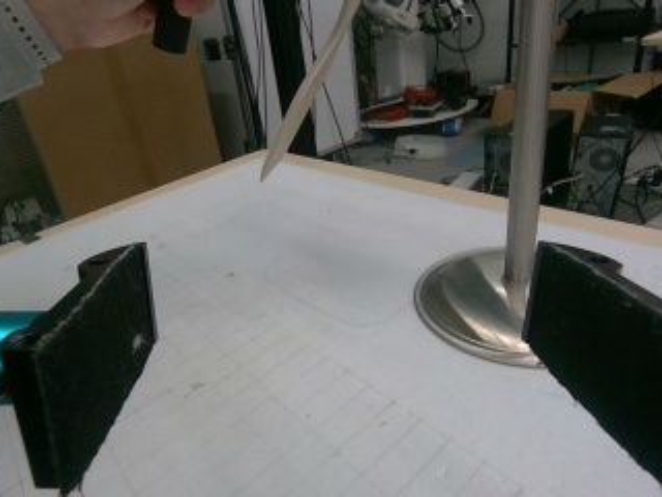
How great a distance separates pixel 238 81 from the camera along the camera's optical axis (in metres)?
2.235

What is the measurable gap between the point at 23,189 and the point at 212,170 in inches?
83.93

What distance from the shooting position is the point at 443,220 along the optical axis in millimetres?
478

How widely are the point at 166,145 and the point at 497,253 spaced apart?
70.41 inches

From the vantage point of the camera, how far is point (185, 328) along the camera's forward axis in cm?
35.9

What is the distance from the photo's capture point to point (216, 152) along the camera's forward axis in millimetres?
2070

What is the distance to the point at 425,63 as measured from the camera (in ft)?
10.816

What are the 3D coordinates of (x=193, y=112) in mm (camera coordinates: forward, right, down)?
(1942, -610, -600)

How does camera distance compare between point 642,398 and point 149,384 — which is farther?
point 149,384

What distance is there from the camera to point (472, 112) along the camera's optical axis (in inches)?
128.46

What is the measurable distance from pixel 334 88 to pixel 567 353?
284.4cm

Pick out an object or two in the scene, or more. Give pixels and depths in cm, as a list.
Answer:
- stand (516, 208): 31.0 cm

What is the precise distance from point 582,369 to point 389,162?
2.688 meters

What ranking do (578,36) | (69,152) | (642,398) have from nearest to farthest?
(642,398)
(69,152)
(578,36)

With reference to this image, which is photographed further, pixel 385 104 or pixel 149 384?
pixel 385 104

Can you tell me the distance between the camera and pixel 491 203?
0.498m

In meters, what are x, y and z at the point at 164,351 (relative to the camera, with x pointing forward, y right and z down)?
(0.336, -0.128, 0.079)

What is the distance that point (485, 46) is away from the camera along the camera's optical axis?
329.1 cm
